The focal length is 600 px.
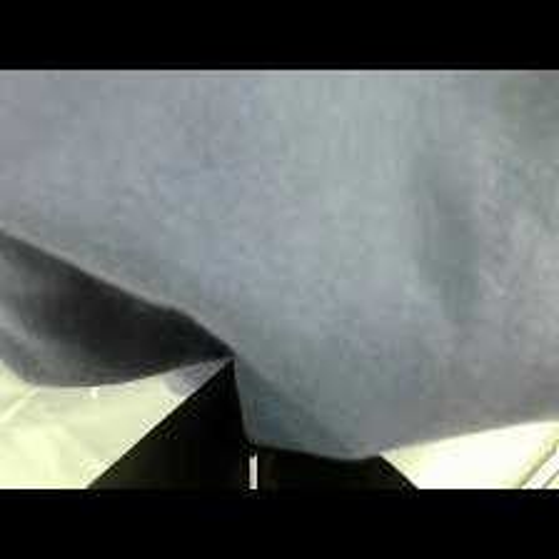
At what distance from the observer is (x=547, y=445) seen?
27.7 centimetres

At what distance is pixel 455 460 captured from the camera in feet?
0.827

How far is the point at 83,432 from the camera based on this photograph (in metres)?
0.179

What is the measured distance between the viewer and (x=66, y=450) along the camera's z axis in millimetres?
179

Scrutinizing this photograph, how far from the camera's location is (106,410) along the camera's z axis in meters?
0.181

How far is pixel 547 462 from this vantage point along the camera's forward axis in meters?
0.279

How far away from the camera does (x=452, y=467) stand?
0.830ft

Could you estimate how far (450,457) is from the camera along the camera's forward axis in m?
0.250
